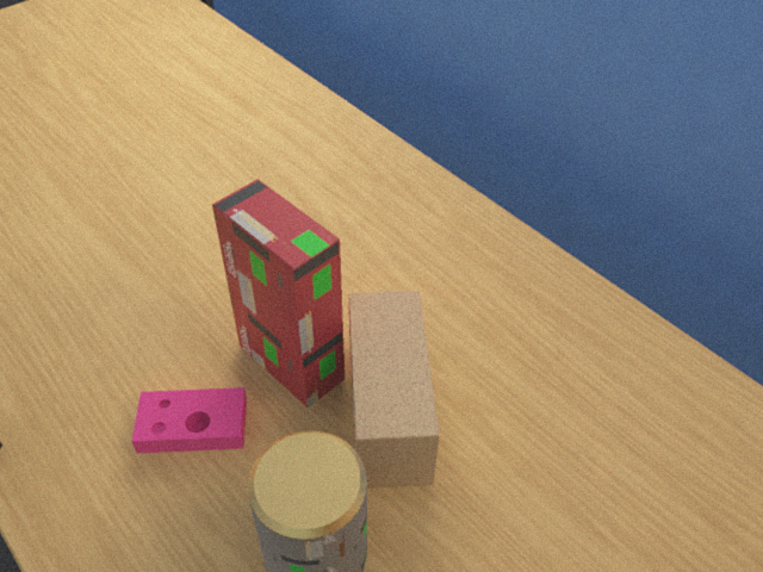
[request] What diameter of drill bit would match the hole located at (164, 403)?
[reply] About 0.9 cm
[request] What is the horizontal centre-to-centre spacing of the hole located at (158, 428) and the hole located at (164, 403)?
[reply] About 2.3 cm
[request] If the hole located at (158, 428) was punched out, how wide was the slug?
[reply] About 1.1 cm
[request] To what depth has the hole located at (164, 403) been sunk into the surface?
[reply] About 0.5 cm
